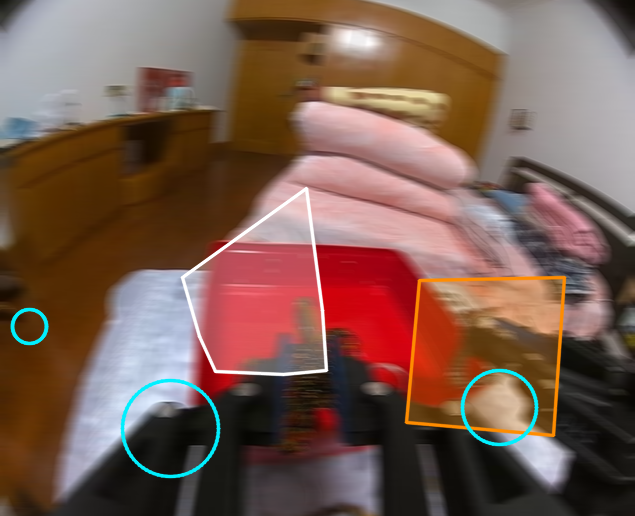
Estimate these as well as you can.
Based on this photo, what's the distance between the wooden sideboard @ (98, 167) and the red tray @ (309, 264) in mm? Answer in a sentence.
A straight line from the wooden sideboard @ (98, 167) to the red tray @ (309, 264) would be 1485 millimetres long.
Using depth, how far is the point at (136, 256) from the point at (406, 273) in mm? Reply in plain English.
Straight-line distance, the point at (136, 256) to the point at (406, 273): 1226 millimetres.
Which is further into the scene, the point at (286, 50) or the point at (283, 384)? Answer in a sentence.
Depth comparison of the point at (286, 50) and the point at (283, 384): the farther is the point at (286, 50).
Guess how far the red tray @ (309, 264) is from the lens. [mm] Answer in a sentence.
The estimated depth of the red tray @ (309, 264) from the camera is 331 millimetres.
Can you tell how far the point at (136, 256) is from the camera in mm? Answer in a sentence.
From the viewpoint of this photo, the point at (136, 256) is 1044 millimetres away.
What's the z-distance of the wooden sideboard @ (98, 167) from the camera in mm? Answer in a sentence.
The wooden sideboard @ (98, 167) lies at roughly 1004 millimetres from the camera.
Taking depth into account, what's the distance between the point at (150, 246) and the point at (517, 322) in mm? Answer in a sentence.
The point at (150, 246) and the point at (517, 322) sit about 1694 millimetres from each other.
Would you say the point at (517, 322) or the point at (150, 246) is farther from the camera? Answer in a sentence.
Between the point at (517, 322) and the point at (150, 246), the one lying at greater depth is the point at (150, 246).
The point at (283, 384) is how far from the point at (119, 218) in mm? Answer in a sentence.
The estimated distance from the point at (283, 384) to the point at (119, 218) is 1750 millimetres.
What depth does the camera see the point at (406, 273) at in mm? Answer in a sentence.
From the viewpoint of this photo, the point at (406, 273) is 333 millimetres away.
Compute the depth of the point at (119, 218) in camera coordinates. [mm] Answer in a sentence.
The depth of the point at (119, 218) is 1278 millimetres.
